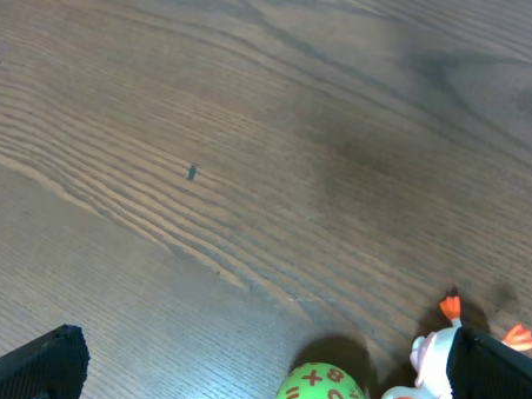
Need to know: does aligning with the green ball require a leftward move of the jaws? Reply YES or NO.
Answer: NO
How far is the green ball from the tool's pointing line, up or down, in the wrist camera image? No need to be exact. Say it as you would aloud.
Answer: Down one hundred forty-eight millimetres
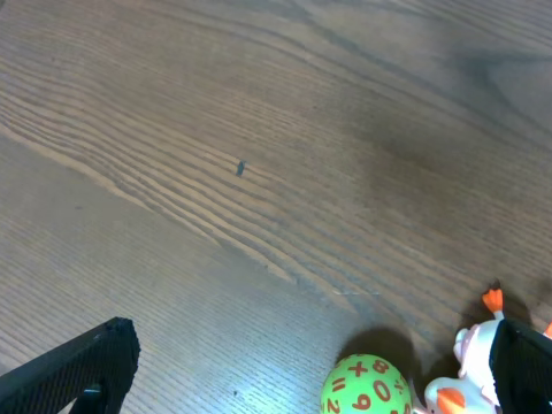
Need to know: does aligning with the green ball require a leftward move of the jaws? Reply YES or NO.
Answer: NO
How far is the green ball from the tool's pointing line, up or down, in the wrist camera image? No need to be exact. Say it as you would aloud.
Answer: Down one hundred forty-eight millimetres
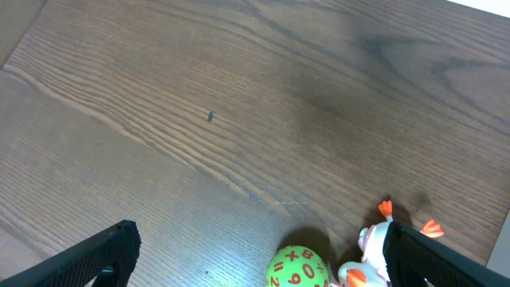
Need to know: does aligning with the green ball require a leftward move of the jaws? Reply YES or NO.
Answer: NO
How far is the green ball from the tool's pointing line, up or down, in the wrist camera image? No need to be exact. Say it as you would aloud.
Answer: Down one hundred forty-eight millimetres
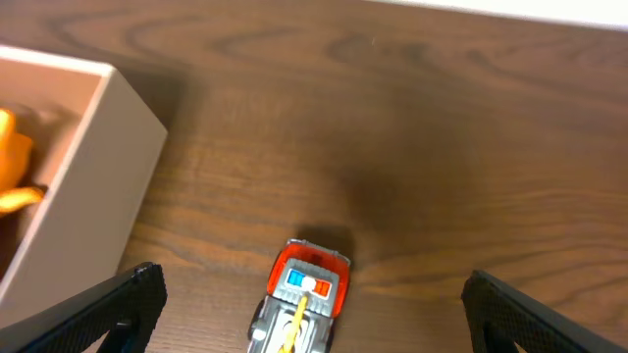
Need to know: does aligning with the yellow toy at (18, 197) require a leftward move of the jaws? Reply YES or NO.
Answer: YES
